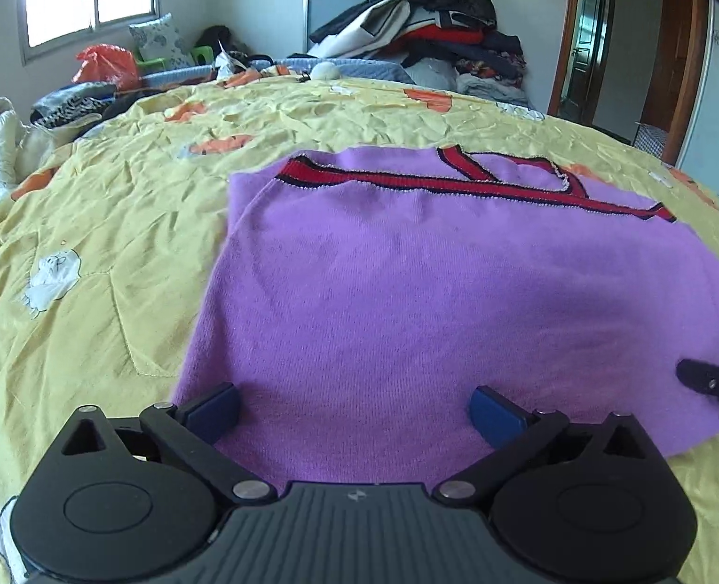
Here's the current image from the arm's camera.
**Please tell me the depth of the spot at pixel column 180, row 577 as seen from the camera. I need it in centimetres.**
3 centimetres.

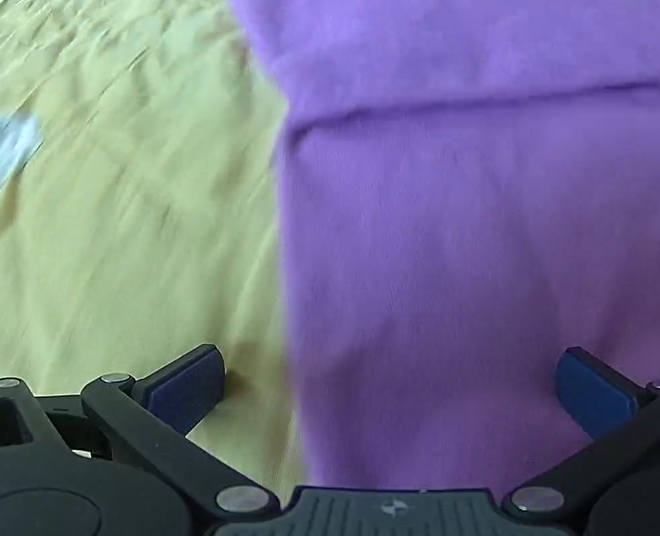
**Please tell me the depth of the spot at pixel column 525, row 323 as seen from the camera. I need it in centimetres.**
15 centimetres.

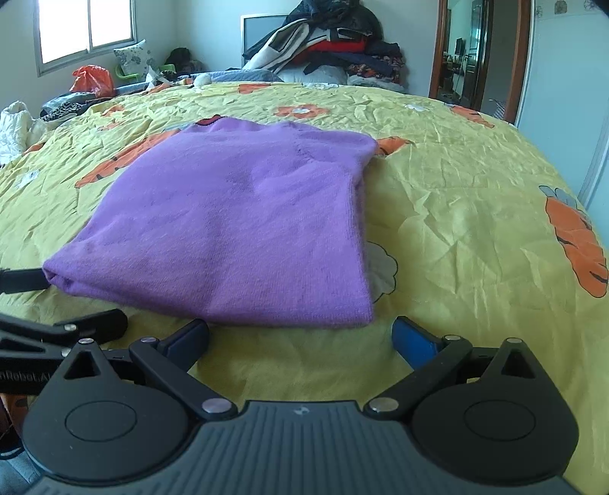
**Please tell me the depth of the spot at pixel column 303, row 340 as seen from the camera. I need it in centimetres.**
14 centimetres.

